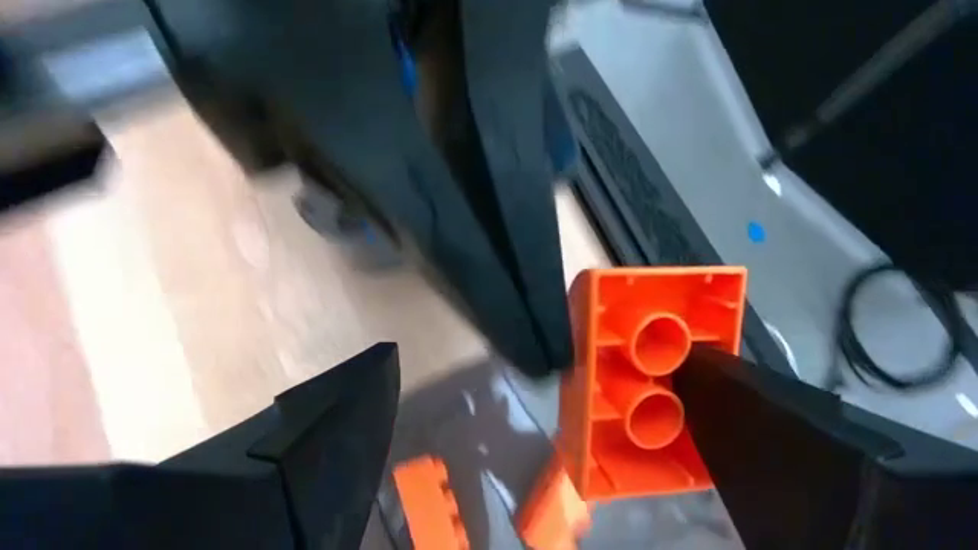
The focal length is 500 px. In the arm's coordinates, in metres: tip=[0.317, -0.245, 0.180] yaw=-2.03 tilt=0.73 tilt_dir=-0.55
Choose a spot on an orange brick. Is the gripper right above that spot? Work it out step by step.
Orange brick: pixel (650, 381)
Where the gripper would land: (542, 360)
Gap right in the image ≈ 0.023 m
Gap up in the image ≈ -0.004 m
Image right, in the arm's axes = (cos(yaw), sin(yaw)) = (cos(-2.03), sin(-2.03)) = (-0.443, -0.896)
Image up, in the arm's axes = (-sin(yaw), cos(yaw)) = (0.896, -0.443)
Move = gap right × image right + gap up × image up = 0.023 × (-0.443, -0.896) + (-0.004) × (0.896, -0.443) = (-0.014, -0.019) m
Target = tip + move = (0.317, -0.245) + (-0.014, -0.019) = (0.303, -0.264) m
Distance to move = √((-0.014)² + (-0.019)²) = 0.024 m
Lined up (within 0.02 m)? 0.024 ≥ 0.02, so no
